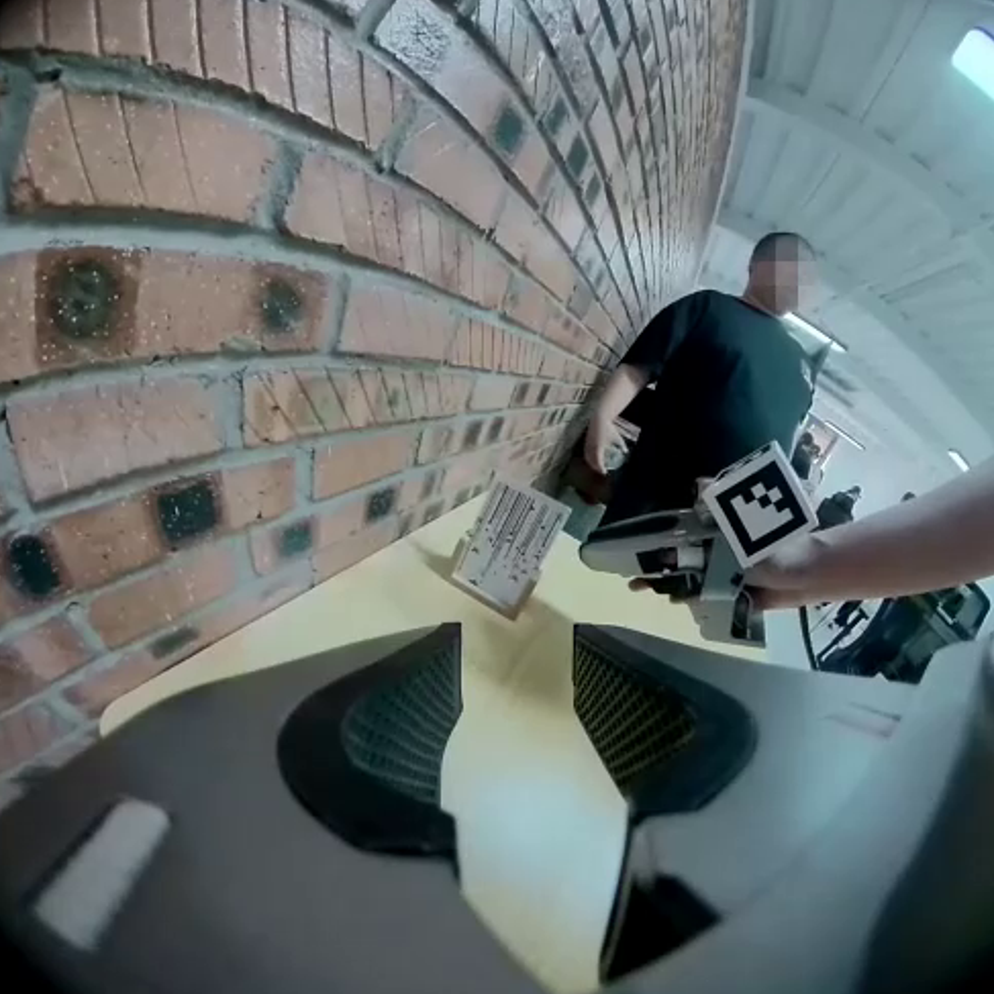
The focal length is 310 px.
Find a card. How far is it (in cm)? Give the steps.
Position in the image: (513, 548)
Edges: (471, 526), (544, 564)
Apparent size = sqrt((544 - 471)**2 + (564 - 526)**2) = 82 px
Actual size ~ 9.2 cm
Distance from the camera = focal length * actual size / apparent size = 310 * 9.2 / 82 = 34.8 cm
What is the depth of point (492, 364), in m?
0.362
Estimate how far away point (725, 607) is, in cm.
21.0
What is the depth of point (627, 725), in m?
0.067
